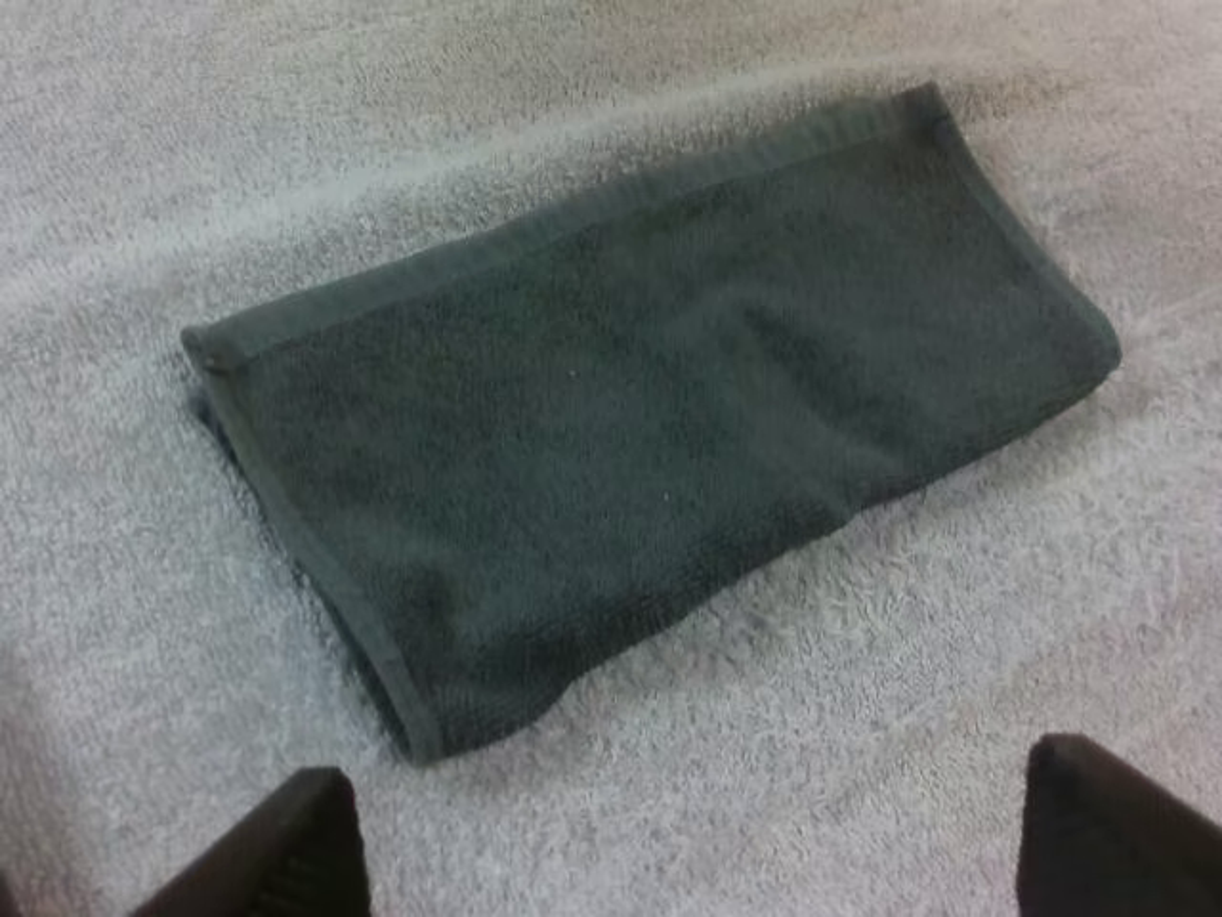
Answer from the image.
the folded towel width (real): 0.131 m
the folded towel distance from lens: 0.349 m
